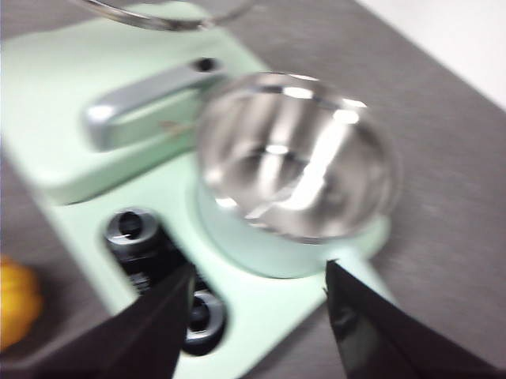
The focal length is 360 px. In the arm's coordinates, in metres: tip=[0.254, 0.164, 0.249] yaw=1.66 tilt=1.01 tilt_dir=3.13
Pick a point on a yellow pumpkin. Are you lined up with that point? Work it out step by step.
Yellow pumpkin: at (21, 299)
Spot straight below the gripper: (220, 367)
Offset right in the image ≈ -0.155 m
Offset up in the image ≈ 0.044 m
Image right, in the arm's axes = (cos(yaw), sin(yaw)) = (cos(1.66), sin(1.66)) = (-0.089, 0.996)
Image up, in the arm's axes = (-sin(yaw), cos(yaw)) = (-0.996, -0.089)
Move = offset right × image right + offset up × image up = -0.155 × (-0.089, 0.996) + 0.044 × (-0.996, -0.089) = (-0.030, -0.158) m
Goal = tip + move = (0.254, 0.164) + (-0.030, -0.158) = (0.224, 0.006) m
Distance to move = √((-0.030)² + (-0.158)²) = 0.161 m
Lined up (within 0.02 m)? 0.161 ≥ 0.02, so no
